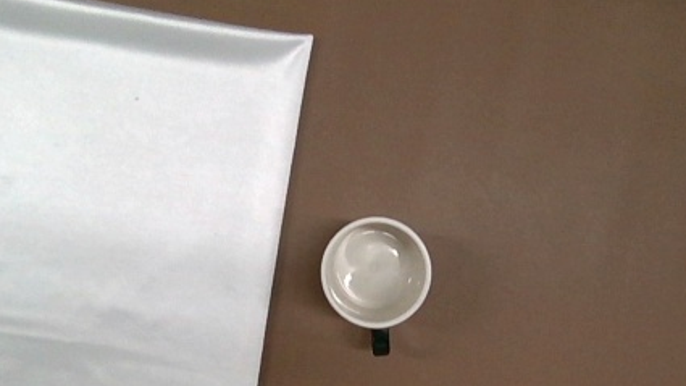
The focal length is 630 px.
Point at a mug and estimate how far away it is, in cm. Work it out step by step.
Position in the image: (376, 264)
Endpoints: (340, 313), (420, 240)
Size in the image = √((420 − 340)² + (313 − 240)²) = 108 px
Actual size ≈ 10.2 cm
Depth = focal length × actual size / size in the image = 630 × 10.2 / 108 = 59.5 cm
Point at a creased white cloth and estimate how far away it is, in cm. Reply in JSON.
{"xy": [75, 162], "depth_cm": 60.5}
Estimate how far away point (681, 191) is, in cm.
61.9
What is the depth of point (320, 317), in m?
0.625
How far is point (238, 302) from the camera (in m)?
0.621
